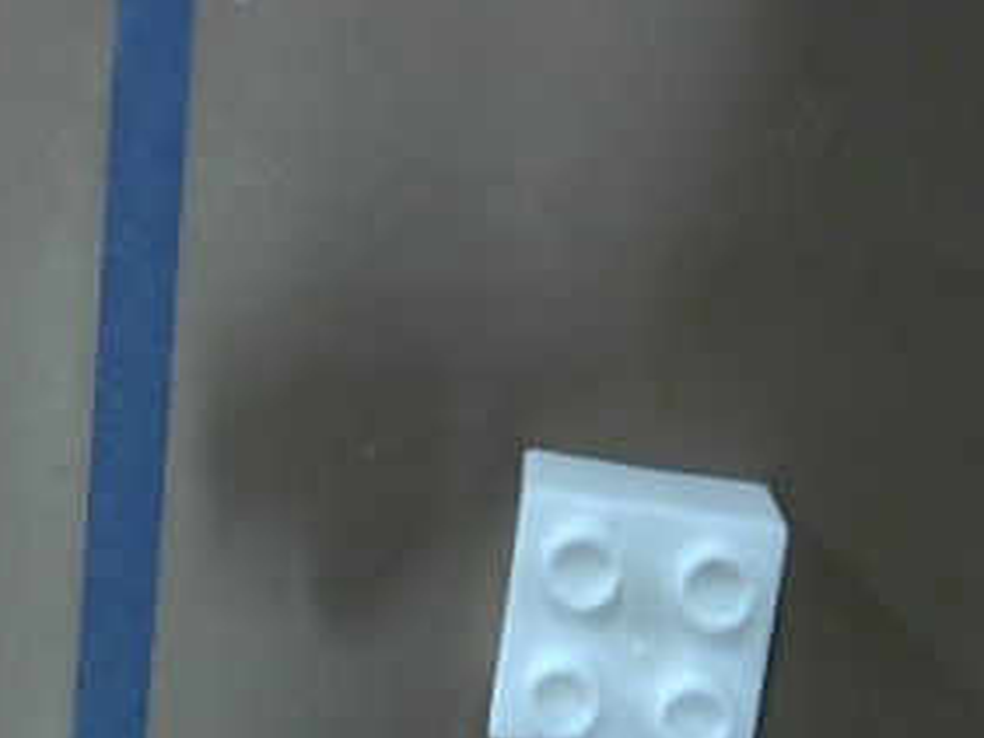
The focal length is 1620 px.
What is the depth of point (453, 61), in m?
0.202
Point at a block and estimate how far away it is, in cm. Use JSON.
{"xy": [642, 596], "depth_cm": 19.2}
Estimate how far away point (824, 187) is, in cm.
20.2
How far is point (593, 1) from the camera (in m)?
0.200
